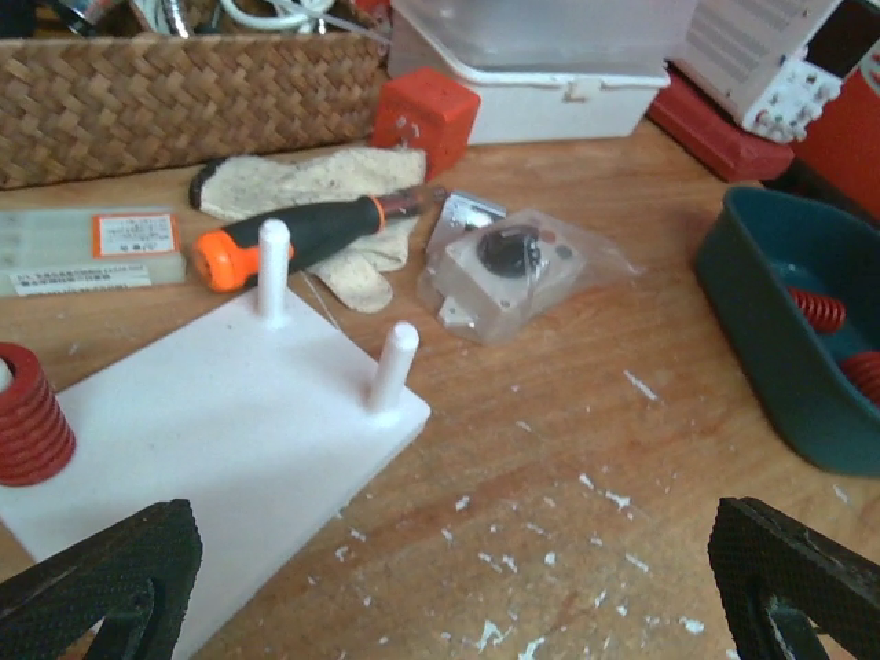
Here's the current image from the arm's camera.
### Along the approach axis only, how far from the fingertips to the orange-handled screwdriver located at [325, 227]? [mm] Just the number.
239

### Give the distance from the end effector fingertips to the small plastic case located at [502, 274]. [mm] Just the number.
239

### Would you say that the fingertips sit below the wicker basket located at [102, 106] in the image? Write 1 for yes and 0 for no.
1

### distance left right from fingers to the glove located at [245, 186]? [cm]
left: 14

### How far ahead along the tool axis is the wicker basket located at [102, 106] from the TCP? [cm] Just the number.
25

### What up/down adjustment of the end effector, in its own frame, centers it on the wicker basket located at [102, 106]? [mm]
up: 60

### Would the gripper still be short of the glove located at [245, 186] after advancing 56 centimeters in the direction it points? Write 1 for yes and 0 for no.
0

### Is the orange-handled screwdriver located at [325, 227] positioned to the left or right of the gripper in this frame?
left

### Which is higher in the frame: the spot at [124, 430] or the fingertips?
the spot at [124, 430]

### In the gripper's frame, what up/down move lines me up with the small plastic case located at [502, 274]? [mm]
down: 34

